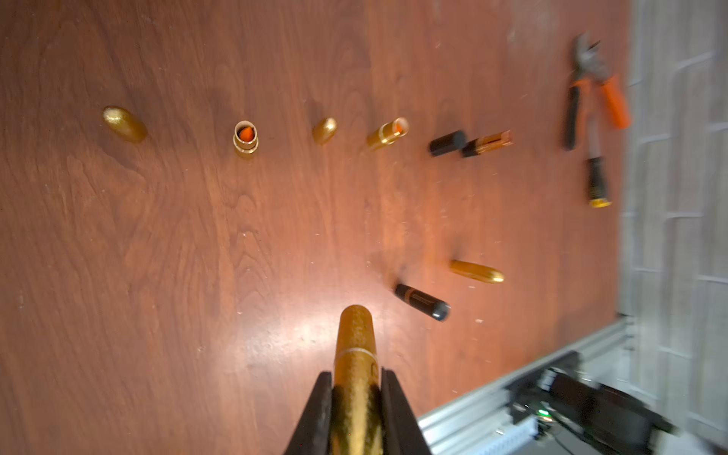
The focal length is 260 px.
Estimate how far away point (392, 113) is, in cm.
31.1
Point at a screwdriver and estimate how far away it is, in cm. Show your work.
Position in the image: (597, 184)
Edges: (587, 128), (601, 207)
Size in the image = √((601 - 587)² + (207 - 128)²) = 80 px
Physical size ≈ 14.2 cm
Depth = focal length · physical size / size in the image = 260 · 14.2 / 80 = 46.1 cm
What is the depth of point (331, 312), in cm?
29.8
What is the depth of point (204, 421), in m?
0.255
